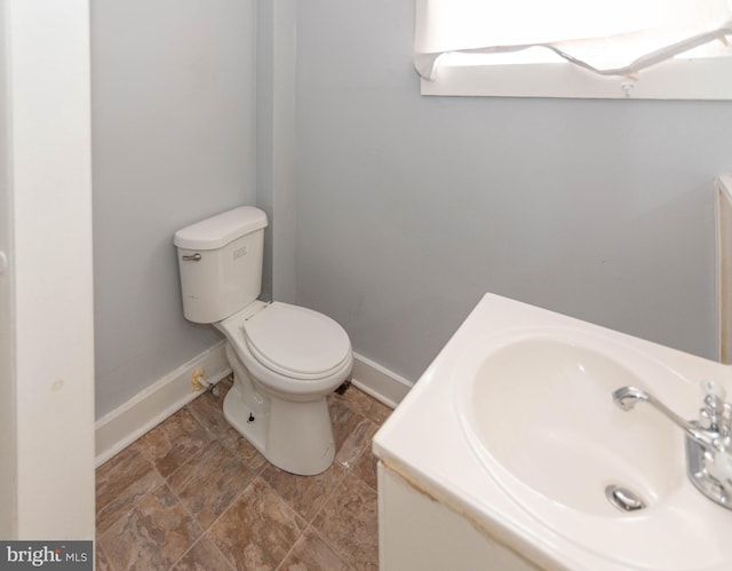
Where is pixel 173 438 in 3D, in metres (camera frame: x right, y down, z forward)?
(-0.75, 0.60, 1.57)

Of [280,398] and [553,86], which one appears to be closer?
[553,86]

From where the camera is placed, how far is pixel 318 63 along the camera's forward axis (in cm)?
157

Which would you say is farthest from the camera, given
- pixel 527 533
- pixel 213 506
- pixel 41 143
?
pixel 213 506

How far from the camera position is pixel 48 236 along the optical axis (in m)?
0.86

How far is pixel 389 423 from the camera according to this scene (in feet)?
1.98

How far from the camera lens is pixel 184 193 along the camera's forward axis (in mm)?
1487

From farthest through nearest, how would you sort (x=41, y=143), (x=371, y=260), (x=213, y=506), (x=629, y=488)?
(x=371, y=260)
(x=213, y=506)
(x=41, y=143)
(x=629, y=488)

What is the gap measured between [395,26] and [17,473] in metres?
1.58

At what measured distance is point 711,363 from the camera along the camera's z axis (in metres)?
0.75

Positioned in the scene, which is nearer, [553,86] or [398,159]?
[553,86]

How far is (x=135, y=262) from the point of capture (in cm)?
142

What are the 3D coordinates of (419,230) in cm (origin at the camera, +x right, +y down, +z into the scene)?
(20, -20, 148)

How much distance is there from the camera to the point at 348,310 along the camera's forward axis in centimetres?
181

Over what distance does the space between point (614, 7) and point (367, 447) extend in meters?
1.56

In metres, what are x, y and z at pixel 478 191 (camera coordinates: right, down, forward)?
(0.37, -0.31, 1.31)

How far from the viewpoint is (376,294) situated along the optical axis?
1690 mm

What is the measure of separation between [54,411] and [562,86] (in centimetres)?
148

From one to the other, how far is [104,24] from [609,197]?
1482mm

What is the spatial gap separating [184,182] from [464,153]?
1.00 m

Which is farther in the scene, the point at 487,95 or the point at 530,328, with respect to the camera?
the point at 487,95

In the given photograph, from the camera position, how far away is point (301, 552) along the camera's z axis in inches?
48.1

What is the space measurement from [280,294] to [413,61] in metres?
1.11
